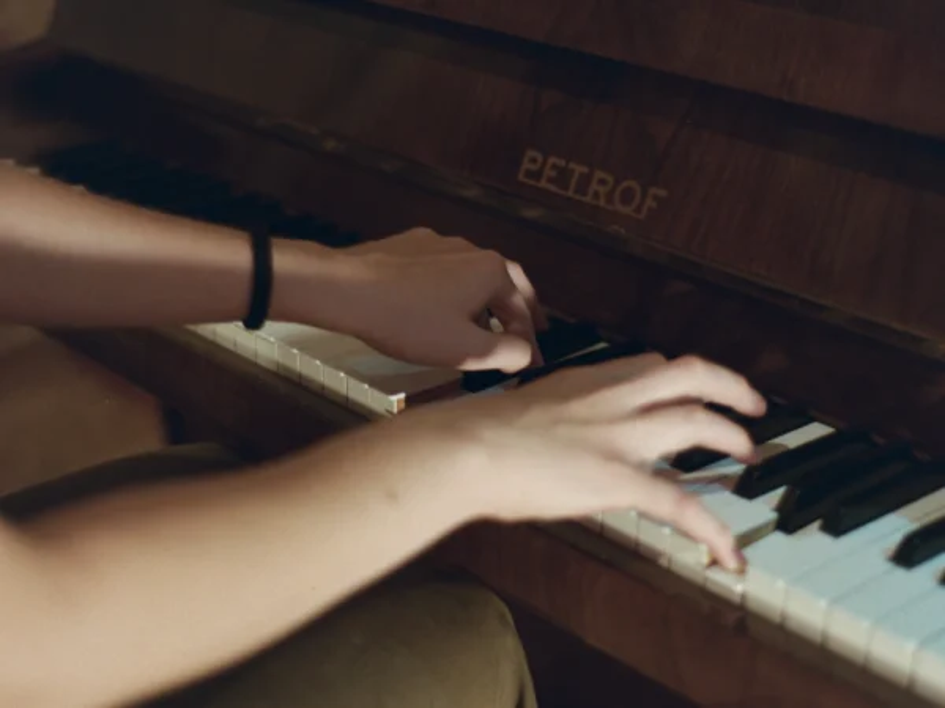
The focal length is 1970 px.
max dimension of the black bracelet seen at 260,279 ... 6.0 cm
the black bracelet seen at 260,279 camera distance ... 116.8 cm
